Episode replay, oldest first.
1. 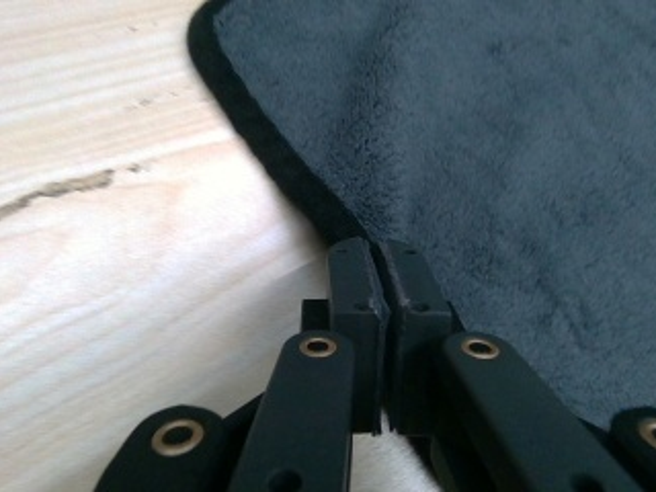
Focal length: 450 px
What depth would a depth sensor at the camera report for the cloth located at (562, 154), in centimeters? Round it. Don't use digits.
fifteen centimetres

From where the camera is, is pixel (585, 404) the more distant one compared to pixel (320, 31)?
no

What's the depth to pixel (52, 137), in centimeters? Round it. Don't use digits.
thirteen centimetres

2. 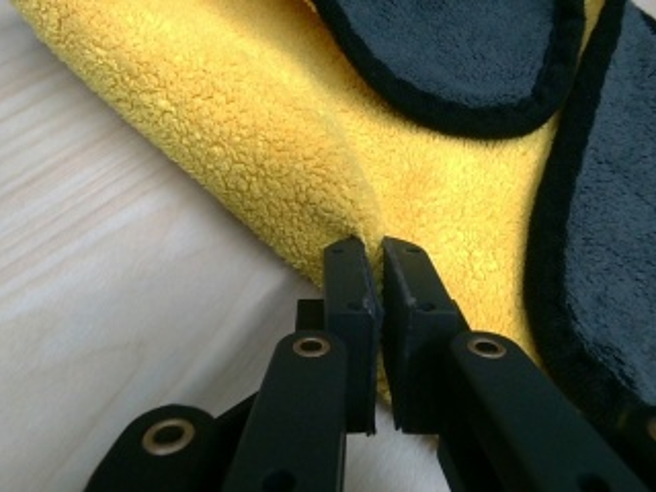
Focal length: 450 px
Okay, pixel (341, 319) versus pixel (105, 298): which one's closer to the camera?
pixel (341, 319)

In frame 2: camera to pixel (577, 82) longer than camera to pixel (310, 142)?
yes

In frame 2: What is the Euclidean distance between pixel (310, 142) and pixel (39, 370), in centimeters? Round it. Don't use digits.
eight centimetres

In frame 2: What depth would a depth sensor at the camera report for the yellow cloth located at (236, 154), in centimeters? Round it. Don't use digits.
ten centimetres

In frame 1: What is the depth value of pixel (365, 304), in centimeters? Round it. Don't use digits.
eight centimetres

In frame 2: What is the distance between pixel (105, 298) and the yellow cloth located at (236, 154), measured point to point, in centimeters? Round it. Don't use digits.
five centimetres

